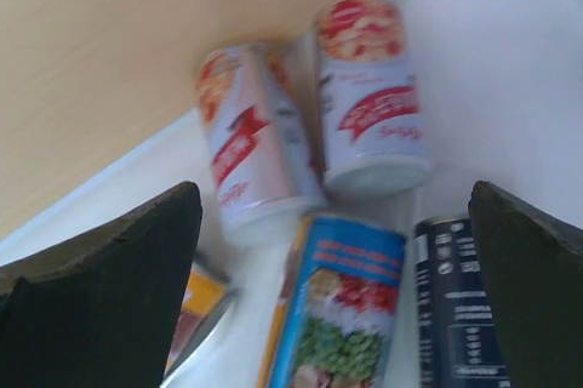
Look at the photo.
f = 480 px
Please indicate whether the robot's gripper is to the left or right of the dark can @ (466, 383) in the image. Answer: left
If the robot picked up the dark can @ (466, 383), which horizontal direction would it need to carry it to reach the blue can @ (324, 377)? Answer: left
